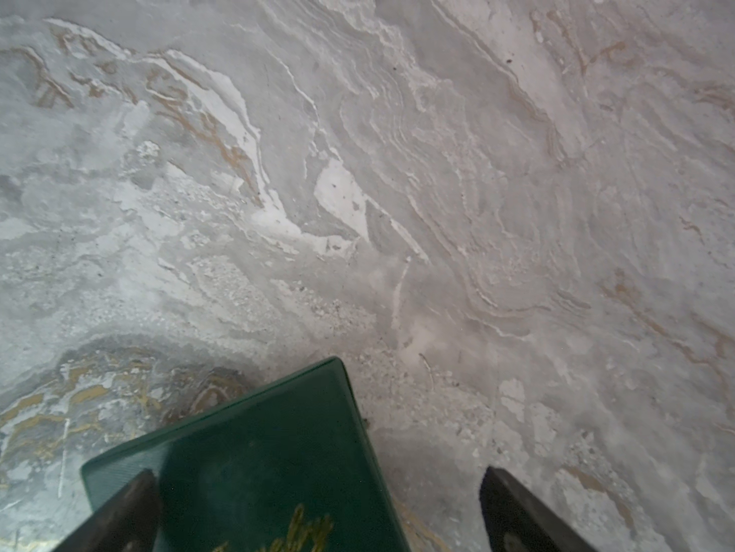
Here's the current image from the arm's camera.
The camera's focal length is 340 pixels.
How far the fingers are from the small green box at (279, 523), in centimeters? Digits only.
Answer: 2.1
